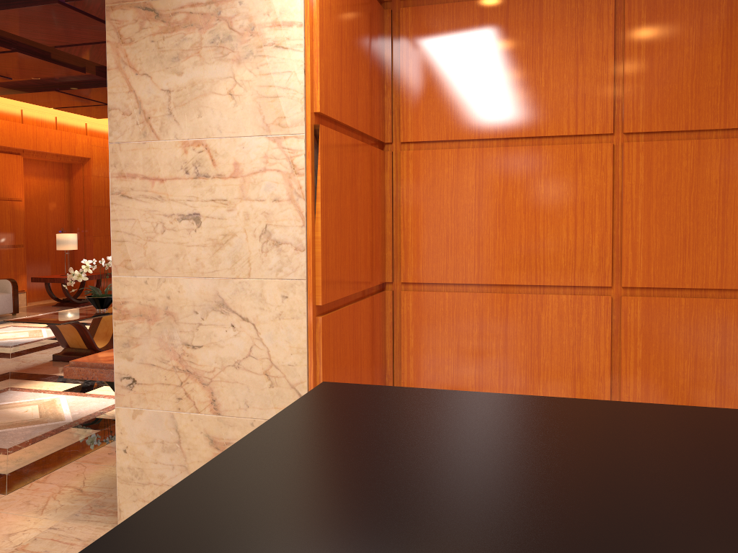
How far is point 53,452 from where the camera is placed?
402 cm

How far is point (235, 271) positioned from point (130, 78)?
0.98 meters

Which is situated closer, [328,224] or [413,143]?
[328,224]

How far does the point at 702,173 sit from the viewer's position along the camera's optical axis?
3.21 m

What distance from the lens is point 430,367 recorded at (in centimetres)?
364

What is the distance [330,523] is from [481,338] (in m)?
3.03

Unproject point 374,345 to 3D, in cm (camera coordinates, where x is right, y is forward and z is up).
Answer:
(3, 346, -51)

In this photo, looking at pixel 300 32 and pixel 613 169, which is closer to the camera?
pixel 300 32

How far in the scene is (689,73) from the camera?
10.5ft

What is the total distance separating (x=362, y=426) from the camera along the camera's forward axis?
2.93 ft

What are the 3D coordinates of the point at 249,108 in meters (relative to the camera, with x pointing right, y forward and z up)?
(-0.50, 2.66, 0.59)

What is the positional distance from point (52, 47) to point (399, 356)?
6.00 m

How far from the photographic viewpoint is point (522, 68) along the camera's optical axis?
3426 mm

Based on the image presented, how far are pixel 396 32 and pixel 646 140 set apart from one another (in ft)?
4.85

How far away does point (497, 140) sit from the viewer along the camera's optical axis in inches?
138

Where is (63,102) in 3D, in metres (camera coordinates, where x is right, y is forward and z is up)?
(-4.63, 9.67, 2.25)

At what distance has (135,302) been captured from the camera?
285cm

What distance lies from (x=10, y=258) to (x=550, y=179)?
33.8 ft

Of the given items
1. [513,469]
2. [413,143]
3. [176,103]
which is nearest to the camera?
[513,469]

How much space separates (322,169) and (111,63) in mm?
1083

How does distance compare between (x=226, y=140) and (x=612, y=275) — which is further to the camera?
(x=612, y=275)

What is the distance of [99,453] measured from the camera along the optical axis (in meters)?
3.99

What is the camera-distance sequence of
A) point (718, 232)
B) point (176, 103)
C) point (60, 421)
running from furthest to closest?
1. point (60, 421)
2. point (718, 232)
3. point (176, 103)
